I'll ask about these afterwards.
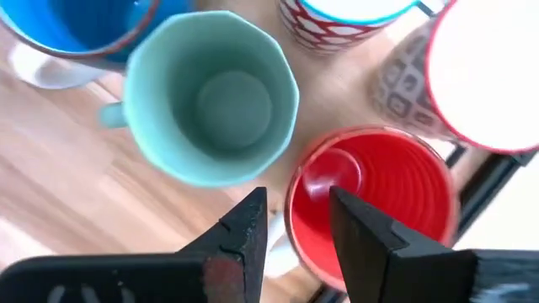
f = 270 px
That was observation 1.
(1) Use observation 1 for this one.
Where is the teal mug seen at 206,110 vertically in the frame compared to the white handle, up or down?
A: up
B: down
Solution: A
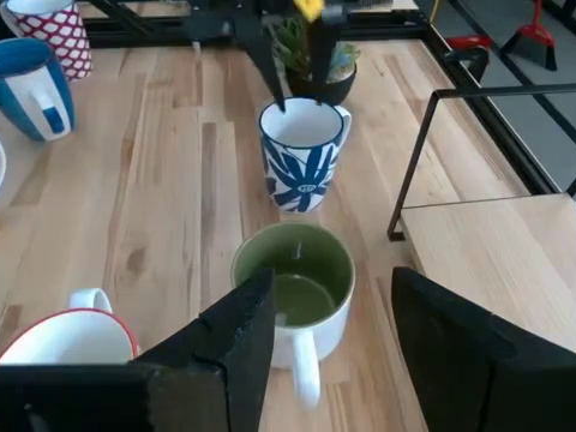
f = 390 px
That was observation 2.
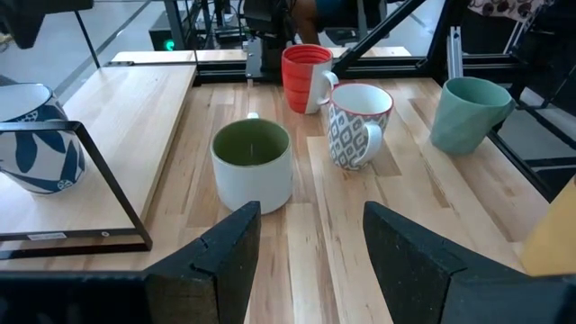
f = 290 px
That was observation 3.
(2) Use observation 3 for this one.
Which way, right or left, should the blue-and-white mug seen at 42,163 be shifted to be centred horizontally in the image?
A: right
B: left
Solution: A
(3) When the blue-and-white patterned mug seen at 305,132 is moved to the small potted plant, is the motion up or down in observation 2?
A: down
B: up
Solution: B
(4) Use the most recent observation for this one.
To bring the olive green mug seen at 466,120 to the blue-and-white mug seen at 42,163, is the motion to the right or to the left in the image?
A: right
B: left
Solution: B
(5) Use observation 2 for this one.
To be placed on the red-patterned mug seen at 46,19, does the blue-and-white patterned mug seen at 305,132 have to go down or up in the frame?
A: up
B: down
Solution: A
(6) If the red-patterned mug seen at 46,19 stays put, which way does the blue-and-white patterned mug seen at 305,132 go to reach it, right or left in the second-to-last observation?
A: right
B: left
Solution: B
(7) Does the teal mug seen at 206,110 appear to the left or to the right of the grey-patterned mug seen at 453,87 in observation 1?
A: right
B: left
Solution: B
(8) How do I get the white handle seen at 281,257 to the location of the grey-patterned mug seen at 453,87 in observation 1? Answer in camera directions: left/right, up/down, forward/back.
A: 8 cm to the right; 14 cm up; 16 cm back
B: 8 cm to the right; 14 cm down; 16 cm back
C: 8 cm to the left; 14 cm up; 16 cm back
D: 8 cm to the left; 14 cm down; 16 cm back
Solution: A
